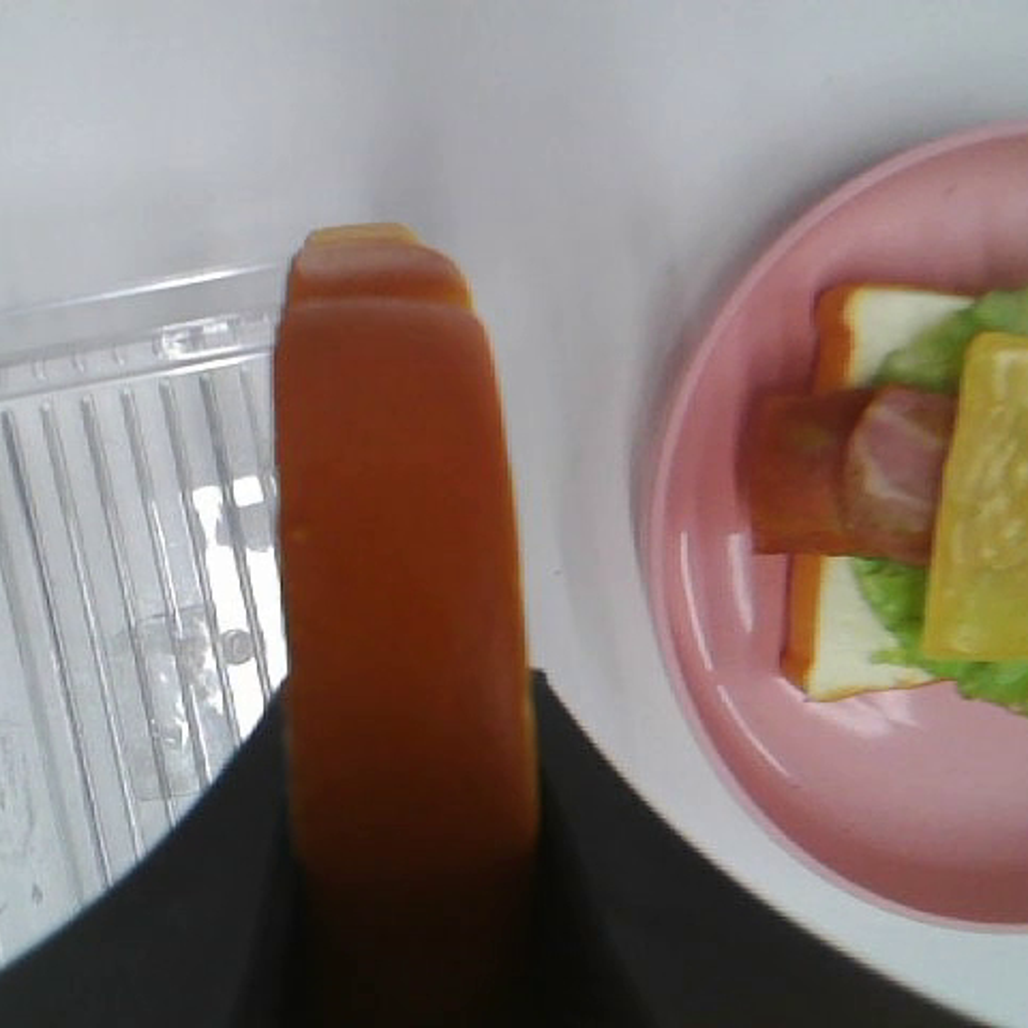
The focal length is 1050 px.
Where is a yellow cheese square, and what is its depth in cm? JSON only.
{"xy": [1011, 583], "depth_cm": 26.9}
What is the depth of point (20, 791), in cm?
30.0
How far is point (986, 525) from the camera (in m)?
0.27
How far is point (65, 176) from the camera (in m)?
0.29
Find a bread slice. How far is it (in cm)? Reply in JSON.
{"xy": [834, 637], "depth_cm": 28.2}
